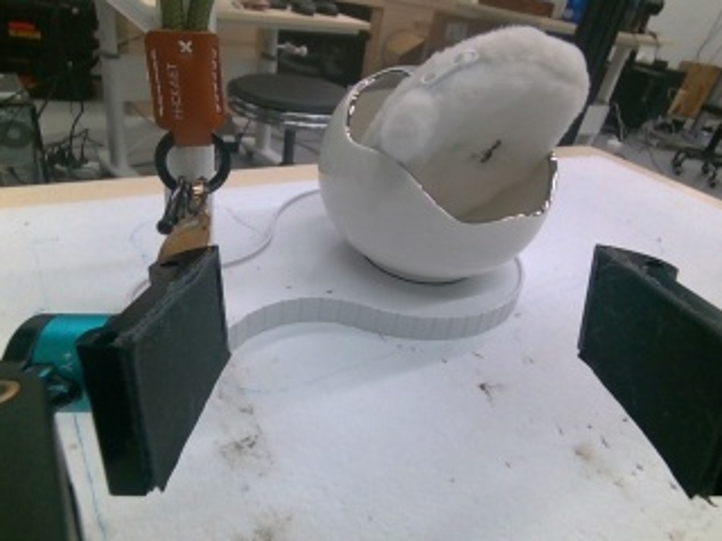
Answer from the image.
### in this photo, which way does the brown leather tag at 183,59 have to slide to end up at the white bowl at 423,244: right or left?
right

### Take the brown leather tag at 183,59 as the reference point: in the frame, is the white bowl at 423,244 up or down from it?
down

### What 3D move in camera directions (left/right, up/down, forward/back) takes the white fluffy cloth at 474,118 to the position of the brown leather tag at 183,59? (in inches) No need to be exact.
left by 5 inches / up by 0 inches / back by 2 inches

### width of the brown leather tag at 183,59 more than 2 inches? Answer yes or no.
no

